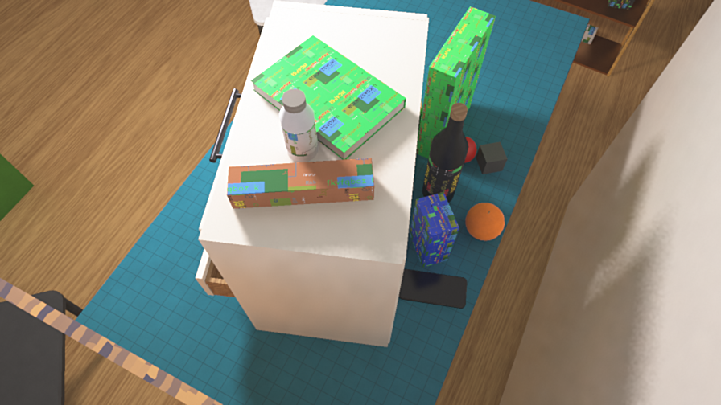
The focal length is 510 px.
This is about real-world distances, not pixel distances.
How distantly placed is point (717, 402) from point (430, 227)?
521mm

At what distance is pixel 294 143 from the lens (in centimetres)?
69.7

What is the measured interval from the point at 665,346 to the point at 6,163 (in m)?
2.37

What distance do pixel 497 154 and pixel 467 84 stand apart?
18.3cm

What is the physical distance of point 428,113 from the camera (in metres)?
1.12

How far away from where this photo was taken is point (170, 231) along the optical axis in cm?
116.4

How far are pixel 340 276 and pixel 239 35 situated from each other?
7.708 ft

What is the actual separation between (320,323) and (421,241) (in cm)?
27.4

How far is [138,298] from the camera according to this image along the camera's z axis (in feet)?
3.56

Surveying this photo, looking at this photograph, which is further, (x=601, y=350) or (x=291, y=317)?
(x=601, y=350)

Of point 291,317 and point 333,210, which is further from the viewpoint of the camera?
point 291,317

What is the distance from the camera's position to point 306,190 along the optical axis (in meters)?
0.67

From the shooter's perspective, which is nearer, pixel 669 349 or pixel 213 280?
pixel 669 349

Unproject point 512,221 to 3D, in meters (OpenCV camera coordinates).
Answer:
(0.656, 0.081, 2.199)

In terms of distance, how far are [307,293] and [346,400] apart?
0.984 feet

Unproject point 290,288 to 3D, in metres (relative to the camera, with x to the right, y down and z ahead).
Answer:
(-0.108, 0.133, 0.796)

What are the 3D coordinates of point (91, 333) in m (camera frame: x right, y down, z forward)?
(-0.359, 0.174, 0.682)

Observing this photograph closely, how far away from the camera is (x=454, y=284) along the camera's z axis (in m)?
1.09

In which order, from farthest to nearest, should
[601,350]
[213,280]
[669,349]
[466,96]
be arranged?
[466,96] > [601,350] > [213,280] > [669,349]

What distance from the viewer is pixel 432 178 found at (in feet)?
3.66

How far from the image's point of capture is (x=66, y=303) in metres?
1.59

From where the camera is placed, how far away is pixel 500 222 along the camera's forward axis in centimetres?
109.8

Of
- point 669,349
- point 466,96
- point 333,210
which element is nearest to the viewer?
point 333,210
